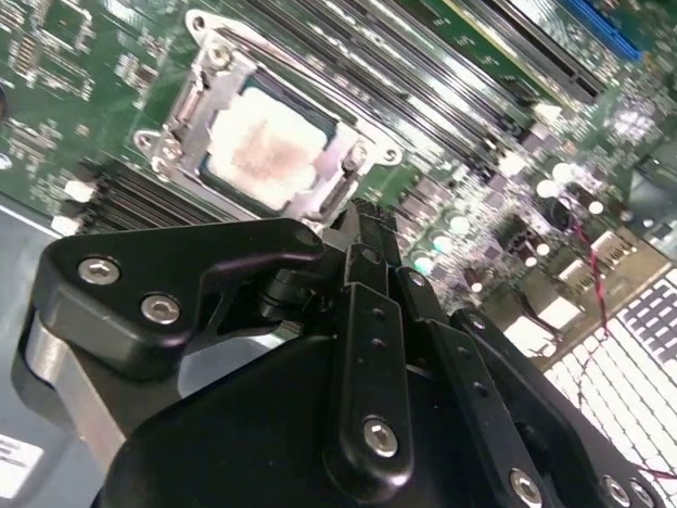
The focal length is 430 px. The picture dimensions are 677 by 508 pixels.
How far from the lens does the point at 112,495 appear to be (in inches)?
1.93

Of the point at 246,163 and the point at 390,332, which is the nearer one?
the point at 390,332

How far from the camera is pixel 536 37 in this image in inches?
6.37

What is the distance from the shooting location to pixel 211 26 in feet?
0.544

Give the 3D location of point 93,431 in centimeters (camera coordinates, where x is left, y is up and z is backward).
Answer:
(3.7, -2.7, -6.5)

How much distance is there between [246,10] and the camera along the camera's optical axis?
16.3cm

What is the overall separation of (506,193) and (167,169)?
0.156 metres

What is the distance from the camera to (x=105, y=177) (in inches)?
7.38

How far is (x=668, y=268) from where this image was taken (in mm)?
179

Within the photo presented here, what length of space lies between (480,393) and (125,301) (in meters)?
0.066

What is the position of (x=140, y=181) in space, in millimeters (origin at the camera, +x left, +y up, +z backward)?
(92, 33, -198)

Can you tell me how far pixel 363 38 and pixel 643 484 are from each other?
0.162m

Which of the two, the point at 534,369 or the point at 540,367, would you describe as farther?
the point at 540,367

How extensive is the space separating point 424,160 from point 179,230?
132 millimetres

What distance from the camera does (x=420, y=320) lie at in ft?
0.340

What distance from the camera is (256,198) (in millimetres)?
196

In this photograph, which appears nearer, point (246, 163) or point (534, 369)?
point (534, 369)

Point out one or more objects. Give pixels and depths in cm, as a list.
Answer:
- silver cpu cover (341, 170): 19.0 cm
- thin metal locking lever (284, 55): 17.1 cm
